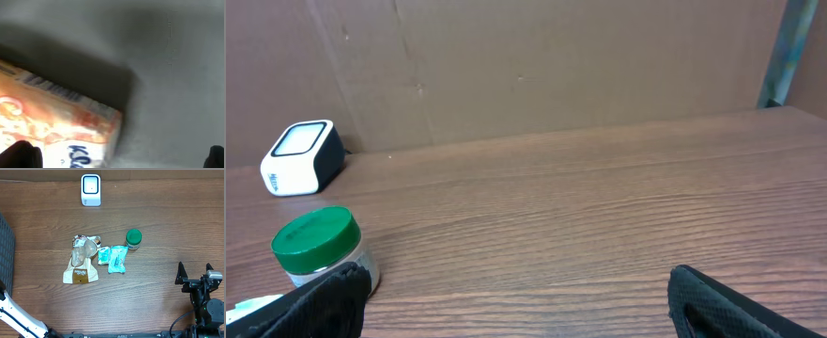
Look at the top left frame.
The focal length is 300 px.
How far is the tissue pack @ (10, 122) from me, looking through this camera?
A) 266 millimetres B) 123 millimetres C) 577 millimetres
B
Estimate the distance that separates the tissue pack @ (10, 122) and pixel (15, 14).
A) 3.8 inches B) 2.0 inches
B
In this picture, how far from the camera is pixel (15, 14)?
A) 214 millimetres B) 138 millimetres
B
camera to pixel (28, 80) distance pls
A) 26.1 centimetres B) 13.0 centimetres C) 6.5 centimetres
B
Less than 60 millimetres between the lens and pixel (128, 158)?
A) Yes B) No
B
